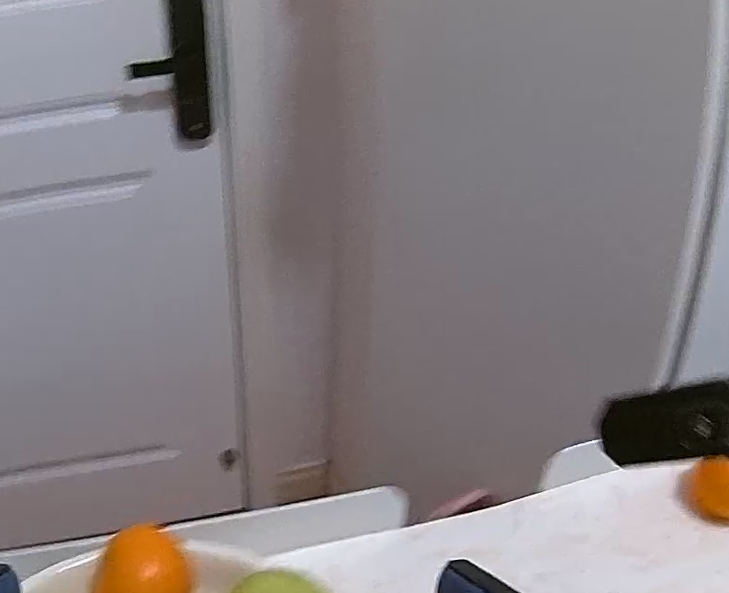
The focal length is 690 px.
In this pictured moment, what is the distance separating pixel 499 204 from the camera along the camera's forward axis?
2.557 ft

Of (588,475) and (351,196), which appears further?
(351,196)

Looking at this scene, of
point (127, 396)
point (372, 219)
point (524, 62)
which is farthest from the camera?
point (127, 396)

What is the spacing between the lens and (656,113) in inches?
20.79

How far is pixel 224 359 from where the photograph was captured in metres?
1.316

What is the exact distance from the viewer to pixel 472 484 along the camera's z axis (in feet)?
2.990

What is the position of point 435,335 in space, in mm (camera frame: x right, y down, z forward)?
(101, 53, 972)

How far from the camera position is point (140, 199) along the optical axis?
44.50 inches

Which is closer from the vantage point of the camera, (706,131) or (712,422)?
(712,422)

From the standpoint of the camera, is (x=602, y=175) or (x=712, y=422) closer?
(x=712, y=422)

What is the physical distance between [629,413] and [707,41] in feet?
1.334

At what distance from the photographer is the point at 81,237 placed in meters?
1.113

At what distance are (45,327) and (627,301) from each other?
3.214 feet

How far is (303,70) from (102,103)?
0.347m

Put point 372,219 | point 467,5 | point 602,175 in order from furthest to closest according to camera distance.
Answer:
point 372,219
point 467,5
point 602,175

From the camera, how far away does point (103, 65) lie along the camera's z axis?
102.4cm

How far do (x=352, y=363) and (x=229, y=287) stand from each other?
0.273 meters

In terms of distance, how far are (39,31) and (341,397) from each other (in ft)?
2.971

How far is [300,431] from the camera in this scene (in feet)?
4.784

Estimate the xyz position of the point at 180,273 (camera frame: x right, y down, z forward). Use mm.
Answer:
(-330, -45, 1212)

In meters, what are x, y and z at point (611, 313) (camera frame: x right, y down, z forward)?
(0.235, 0.009, 0.622)

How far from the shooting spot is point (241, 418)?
1385mm

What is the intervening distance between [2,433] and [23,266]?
35.4 centimetres
